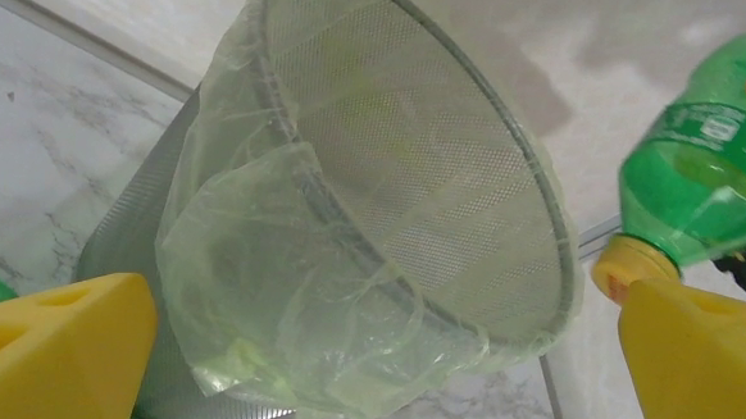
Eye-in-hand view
Prompt: How far is the green bottle at (704, 181) displaced sideways from the gripper fingers?
Response: 134 mm right.

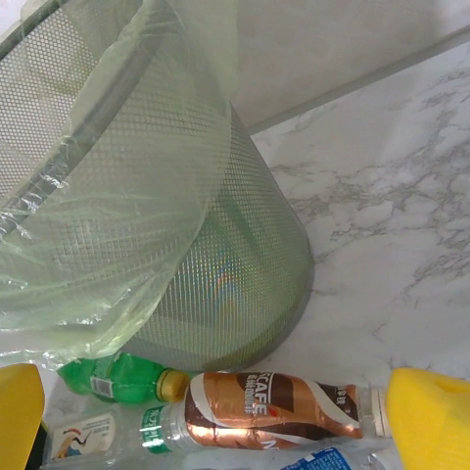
Prompt: How far is the green bottle at (121, 377) displaced sideways from the gripper fingers?
Response: 92 mm left.

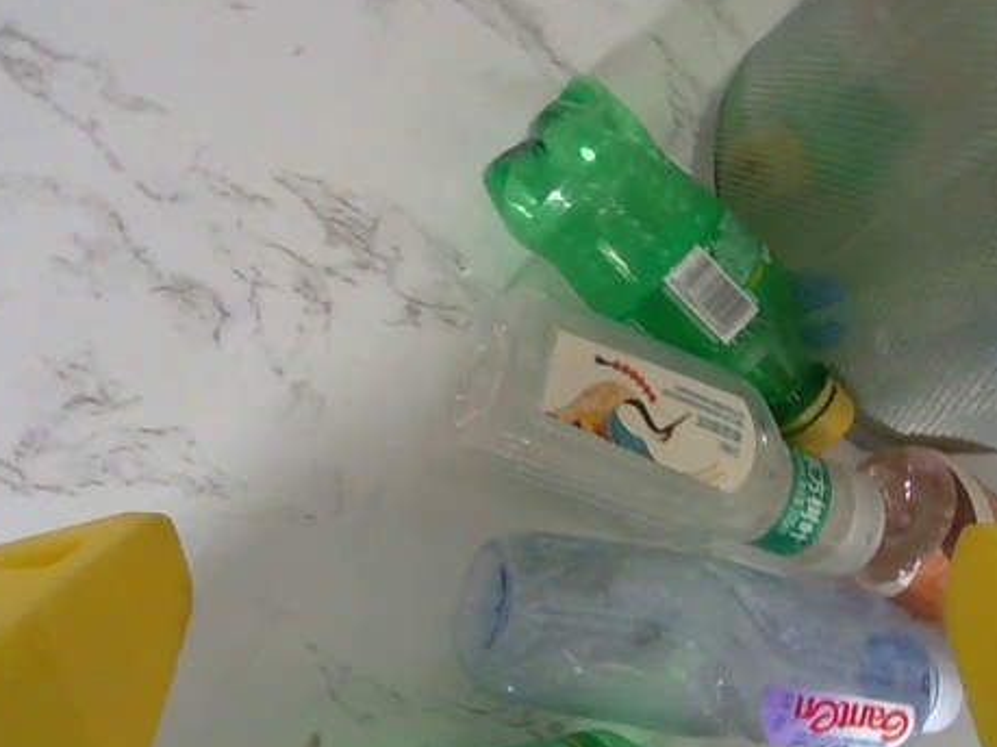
Prompt: How far is the yellow cap at (828, 420) displaced sideways from the gripper fingers?
Response: 96 mm right.

